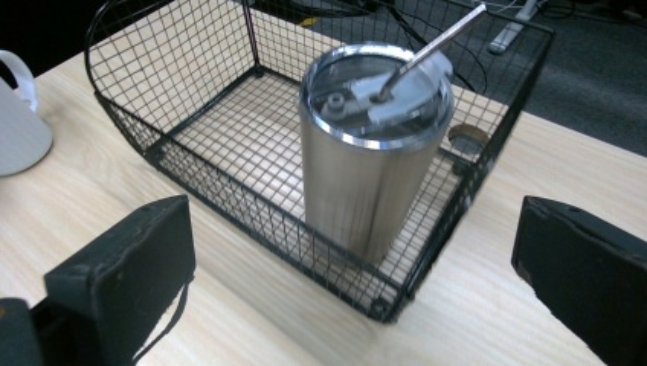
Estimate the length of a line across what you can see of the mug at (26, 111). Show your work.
Real size ≈ 12.3 cm
Endpoints: (26, 66), (26, 168)
Apparent size = 168 − 66 = 102 px
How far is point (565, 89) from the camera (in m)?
1.393
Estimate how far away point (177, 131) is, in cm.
40.2
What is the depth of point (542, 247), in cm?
7.7
